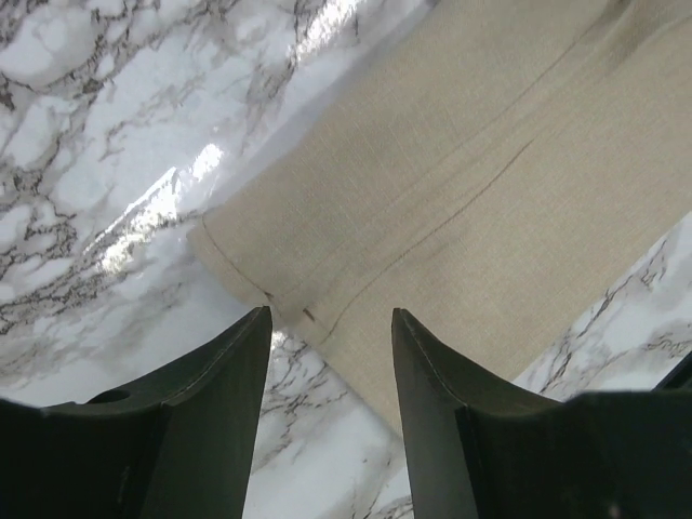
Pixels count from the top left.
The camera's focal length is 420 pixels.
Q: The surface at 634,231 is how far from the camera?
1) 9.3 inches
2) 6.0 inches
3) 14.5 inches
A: 1
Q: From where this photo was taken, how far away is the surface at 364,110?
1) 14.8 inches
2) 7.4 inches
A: 2
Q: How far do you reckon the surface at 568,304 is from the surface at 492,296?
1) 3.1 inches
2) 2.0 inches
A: 2
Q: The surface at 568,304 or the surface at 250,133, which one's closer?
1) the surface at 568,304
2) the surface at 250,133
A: 2
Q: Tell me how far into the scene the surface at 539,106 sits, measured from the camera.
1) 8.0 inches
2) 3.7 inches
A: 1
